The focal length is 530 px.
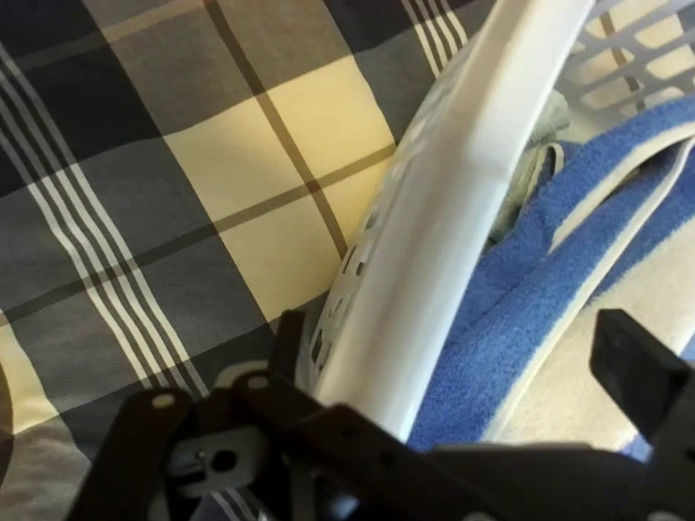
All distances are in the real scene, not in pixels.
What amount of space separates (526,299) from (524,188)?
17.1 centimetres

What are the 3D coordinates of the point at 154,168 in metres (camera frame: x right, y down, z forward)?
(-0.139, -0.066, 0.384)

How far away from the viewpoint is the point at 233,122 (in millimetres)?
397

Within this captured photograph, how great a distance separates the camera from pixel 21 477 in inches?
13.96

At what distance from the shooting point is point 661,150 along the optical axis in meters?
0.322

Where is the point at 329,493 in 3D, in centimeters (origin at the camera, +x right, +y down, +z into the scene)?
(-0.3, 4.3, 9.9)

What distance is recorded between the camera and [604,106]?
0.459 metres

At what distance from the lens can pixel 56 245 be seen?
14.54 inches

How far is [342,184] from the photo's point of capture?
412mm

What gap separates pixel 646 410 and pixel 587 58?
0.386 meters

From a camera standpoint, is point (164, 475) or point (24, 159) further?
point (24, 159)

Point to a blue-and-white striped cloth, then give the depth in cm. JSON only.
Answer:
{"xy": [524, 346], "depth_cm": 29.2}

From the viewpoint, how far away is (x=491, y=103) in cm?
16.6

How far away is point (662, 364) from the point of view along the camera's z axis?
0.126 m

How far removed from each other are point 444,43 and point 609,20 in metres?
0.163

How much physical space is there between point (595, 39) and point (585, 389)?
0.275m

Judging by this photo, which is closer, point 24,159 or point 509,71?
point 509,71

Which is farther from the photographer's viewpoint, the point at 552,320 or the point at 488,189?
the point at 552,320
